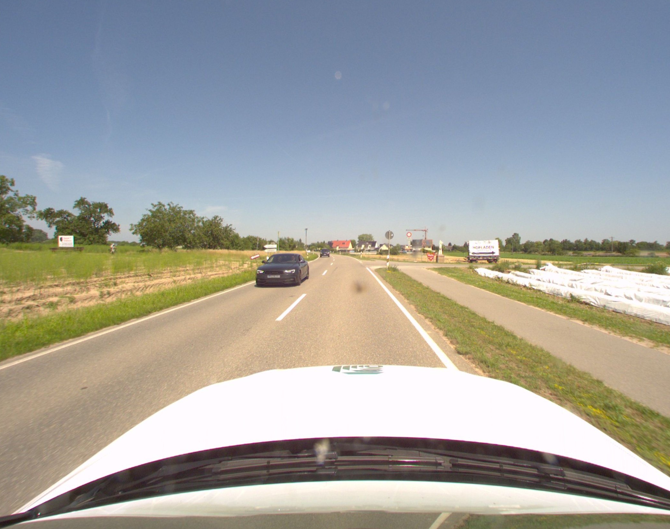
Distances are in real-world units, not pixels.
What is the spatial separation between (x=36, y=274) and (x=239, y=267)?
16.7 m

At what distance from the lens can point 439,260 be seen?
3869 cm

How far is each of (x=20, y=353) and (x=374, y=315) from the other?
604cm

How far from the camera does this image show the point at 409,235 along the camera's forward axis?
3745 cm

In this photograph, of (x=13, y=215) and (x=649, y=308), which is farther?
(x=13, y=215)

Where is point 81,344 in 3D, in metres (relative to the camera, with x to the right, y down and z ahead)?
(-4.17, 1.29, 5.53)

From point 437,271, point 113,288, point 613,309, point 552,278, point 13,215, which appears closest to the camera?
point 613,309

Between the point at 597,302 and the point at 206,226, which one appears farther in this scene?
the point at 206,226

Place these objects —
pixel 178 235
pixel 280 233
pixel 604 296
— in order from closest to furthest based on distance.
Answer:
pixel 604 296
pixel 280 233
pixel 178 235

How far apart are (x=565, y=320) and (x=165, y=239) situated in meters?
56.1

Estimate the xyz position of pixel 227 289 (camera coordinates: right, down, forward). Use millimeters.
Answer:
(-4147, 945, 12543)

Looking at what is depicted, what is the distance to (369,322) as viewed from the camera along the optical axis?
640cm

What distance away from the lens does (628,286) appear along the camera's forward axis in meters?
14.7

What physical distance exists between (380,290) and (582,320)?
5899mm

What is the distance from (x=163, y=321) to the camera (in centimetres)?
712

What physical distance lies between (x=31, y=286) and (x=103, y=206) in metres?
81.8

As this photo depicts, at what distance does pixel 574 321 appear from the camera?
7.51m

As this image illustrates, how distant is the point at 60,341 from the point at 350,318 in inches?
206

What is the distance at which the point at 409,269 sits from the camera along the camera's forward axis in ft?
81.1

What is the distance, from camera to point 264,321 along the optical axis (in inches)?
269

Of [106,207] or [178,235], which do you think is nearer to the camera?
[178,235]

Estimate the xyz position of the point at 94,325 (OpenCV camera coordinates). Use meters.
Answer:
(-4.79, 1.19, 6.65)

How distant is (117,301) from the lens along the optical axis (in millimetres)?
10661
